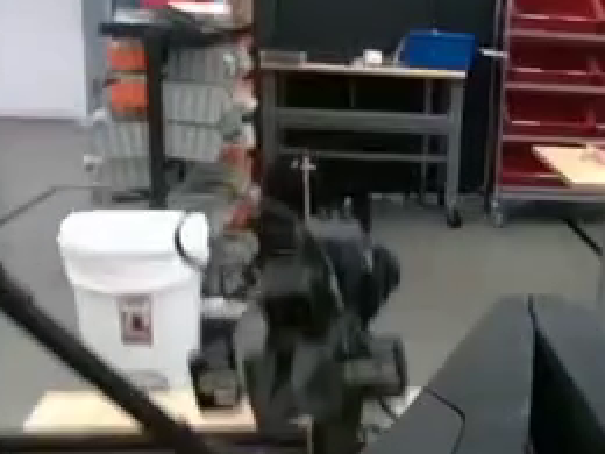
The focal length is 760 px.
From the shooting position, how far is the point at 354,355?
2.078ft

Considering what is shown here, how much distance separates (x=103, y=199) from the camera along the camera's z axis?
2918mm

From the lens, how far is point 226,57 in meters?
2.85

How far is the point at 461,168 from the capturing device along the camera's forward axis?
4.63 metres

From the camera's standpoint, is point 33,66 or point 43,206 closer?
point 43,206

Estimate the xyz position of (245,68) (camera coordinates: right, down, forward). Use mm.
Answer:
(-217, -644, 3129)

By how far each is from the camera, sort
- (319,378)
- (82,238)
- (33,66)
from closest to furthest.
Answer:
(319,378) < (82,238) < (33,66)

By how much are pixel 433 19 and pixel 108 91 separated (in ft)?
8.04

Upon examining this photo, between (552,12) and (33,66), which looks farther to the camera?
(33,66)

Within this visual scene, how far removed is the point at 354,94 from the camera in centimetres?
443.2

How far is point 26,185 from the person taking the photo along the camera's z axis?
196.56 inches

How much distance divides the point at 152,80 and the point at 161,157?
0.908ft

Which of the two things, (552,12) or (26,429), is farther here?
(552,12)

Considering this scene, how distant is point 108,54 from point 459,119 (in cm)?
232.4

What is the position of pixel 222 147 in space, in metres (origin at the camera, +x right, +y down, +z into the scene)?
(-0.281, -0.294, 2.875)

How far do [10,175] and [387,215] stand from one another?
2.38 m

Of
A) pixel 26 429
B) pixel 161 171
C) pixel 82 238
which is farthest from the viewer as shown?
pixel 161 171

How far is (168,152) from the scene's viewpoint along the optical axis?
9.316ft

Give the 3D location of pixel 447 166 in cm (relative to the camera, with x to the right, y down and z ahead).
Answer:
(89.8, -37.1, 454.3)

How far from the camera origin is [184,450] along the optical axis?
0.81 metres

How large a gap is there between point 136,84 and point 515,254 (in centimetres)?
230.7

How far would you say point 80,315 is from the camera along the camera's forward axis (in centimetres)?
255.7

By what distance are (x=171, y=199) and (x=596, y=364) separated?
9.418 ft
